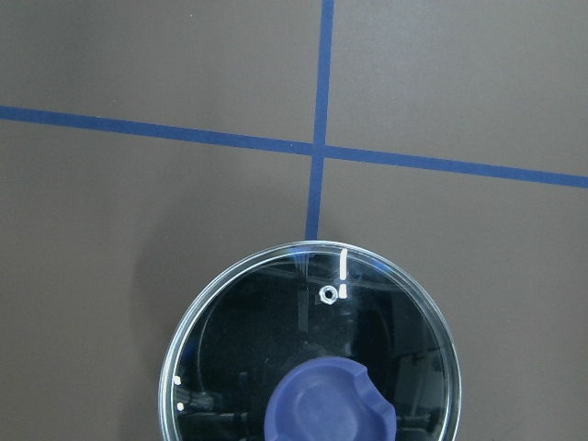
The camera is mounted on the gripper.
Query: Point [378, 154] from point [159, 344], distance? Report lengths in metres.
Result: 0.226 m.
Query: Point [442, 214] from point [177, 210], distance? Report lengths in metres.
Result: 0.212 m.
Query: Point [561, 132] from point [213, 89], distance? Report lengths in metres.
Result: 0.296 m.
